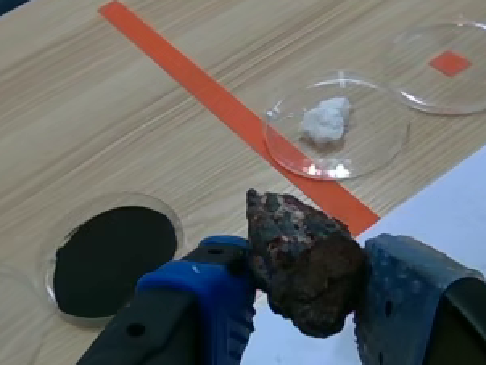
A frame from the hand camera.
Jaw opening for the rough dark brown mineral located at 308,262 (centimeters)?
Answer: I'd say 2.8 cm.
